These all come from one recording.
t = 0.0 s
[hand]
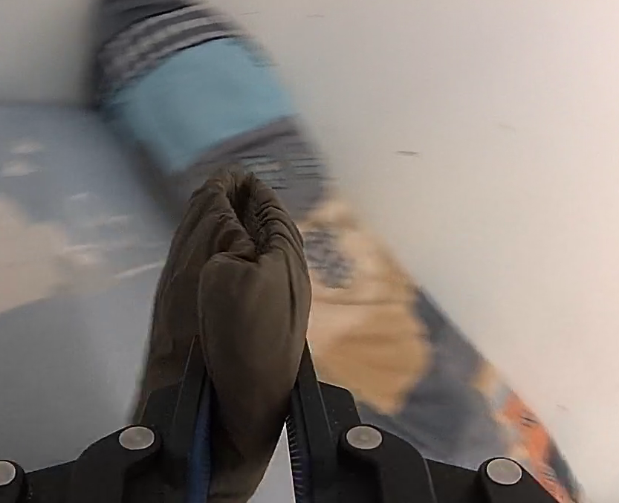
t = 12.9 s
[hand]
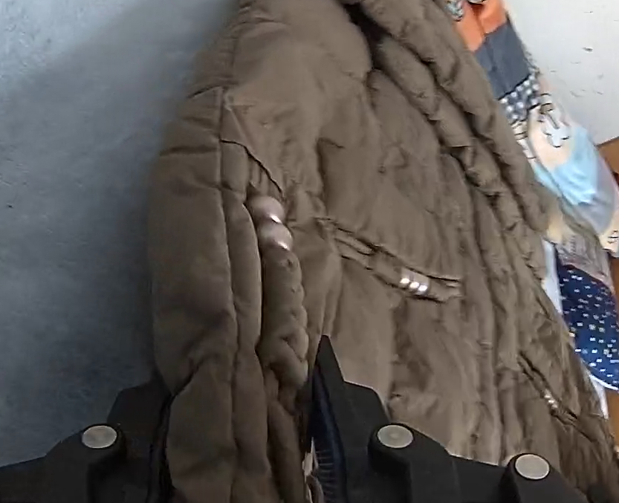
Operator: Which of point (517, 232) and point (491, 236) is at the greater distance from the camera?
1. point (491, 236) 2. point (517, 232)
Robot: 2.
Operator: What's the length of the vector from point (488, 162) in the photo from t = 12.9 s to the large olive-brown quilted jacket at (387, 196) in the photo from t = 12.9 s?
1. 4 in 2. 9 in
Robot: 2.
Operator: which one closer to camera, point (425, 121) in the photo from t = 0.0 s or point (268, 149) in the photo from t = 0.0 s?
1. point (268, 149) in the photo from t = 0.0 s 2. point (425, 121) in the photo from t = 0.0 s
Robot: 1.
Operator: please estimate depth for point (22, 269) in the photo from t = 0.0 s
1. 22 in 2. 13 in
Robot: 2.
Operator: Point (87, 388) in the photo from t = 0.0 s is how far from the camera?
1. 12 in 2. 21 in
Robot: 1.
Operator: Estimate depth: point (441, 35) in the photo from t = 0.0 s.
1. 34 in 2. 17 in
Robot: 1.
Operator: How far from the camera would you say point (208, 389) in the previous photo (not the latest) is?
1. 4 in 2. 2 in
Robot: 1.
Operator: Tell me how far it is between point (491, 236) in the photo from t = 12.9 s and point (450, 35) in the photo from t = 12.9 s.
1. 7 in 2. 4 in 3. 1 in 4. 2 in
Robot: 1.
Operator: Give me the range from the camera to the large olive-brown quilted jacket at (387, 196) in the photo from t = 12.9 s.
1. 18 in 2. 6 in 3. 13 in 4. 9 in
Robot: 4.
